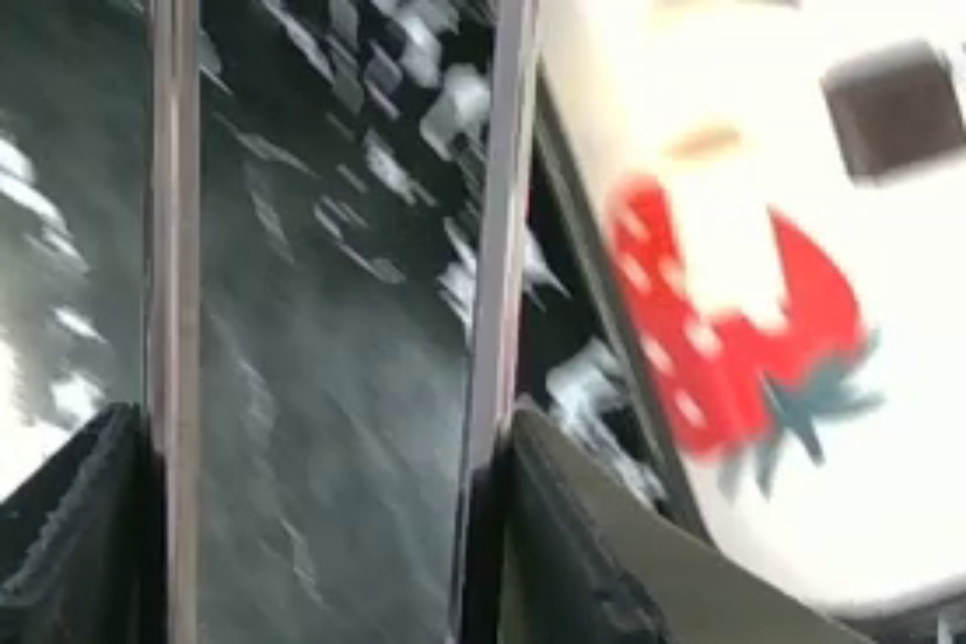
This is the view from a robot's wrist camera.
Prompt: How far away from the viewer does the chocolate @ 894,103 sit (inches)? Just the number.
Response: 12.5

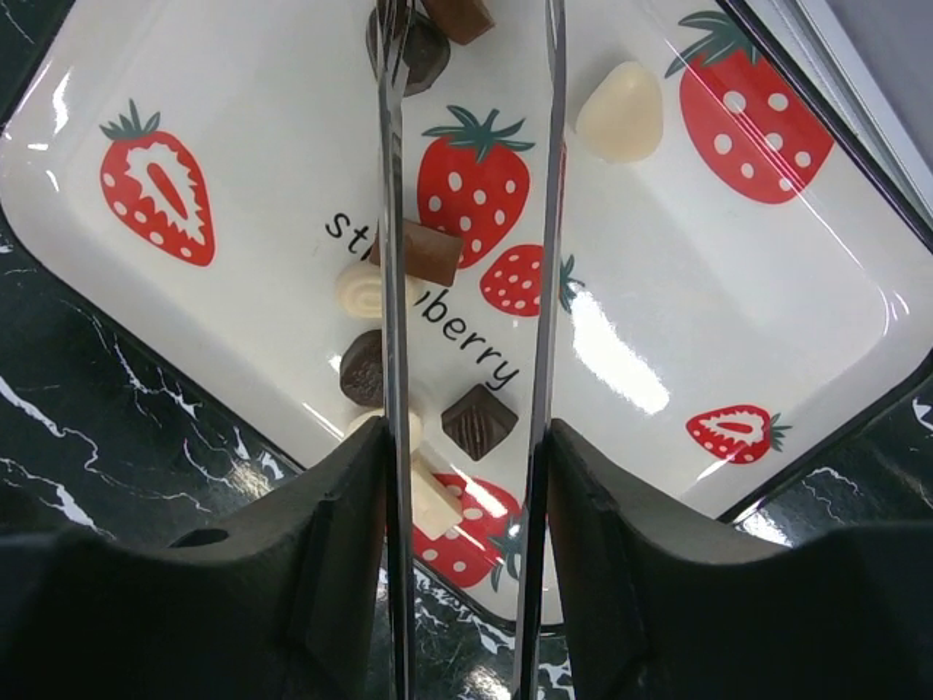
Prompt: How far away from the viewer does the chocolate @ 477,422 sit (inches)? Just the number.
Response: 10.3

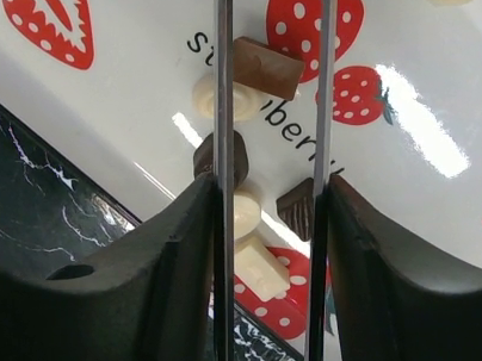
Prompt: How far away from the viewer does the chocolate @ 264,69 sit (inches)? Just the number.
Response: 8.8

